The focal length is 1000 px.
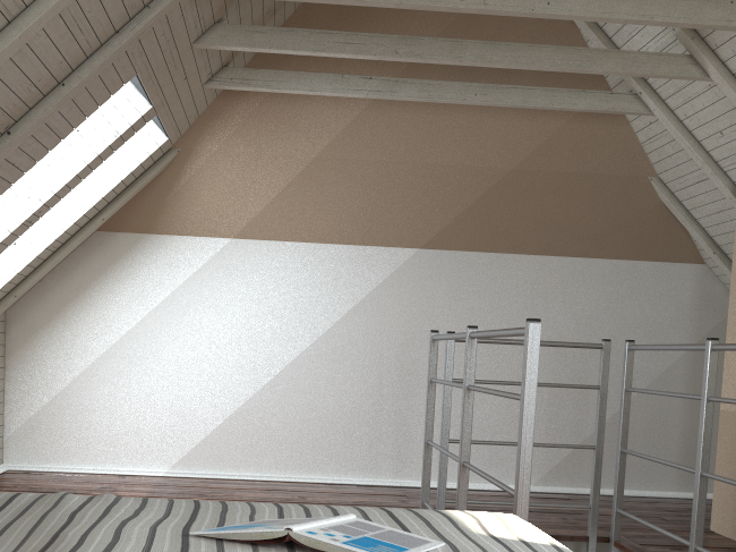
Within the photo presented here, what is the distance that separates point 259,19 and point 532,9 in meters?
1.40

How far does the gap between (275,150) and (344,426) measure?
1496 millimetres

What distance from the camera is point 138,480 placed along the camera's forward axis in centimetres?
507

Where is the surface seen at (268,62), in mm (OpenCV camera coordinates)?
(-472, -989, 4914)

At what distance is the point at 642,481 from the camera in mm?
5522

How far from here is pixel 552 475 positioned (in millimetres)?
5477

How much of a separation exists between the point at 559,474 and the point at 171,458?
2.15 meters

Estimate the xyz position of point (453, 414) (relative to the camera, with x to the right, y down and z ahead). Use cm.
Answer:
(47, 76, 545)

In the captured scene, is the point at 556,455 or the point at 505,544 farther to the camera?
the point at 556,455

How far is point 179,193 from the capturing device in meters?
5.25

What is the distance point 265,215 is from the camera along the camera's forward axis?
5347 millimetres

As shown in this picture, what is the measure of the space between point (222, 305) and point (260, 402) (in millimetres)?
563

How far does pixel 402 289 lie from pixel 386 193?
530 mm

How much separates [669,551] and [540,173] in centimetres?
216

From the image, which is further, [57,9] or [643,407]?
[643,407]

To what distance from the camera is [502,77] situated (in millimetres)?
5016

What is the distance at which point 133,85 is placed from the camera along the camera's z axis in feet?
14.1

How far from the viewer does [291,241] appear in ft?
17.8

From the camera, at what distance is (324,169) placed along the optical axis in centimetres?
522

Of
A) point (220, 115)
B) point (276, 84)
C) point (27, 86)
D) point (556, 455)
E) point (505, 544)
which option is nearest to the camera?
point (505, 544)

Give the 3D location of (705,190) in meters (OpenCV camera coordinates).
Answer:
(1.63, -0.40, 5.02)

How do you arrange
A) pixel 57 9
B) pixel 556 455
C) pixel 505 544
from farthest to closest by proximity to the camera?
pixel 556 455 > pixel 57 9 > pixel 505 544

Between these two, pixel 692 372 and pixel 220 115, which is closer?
pixel 220 115
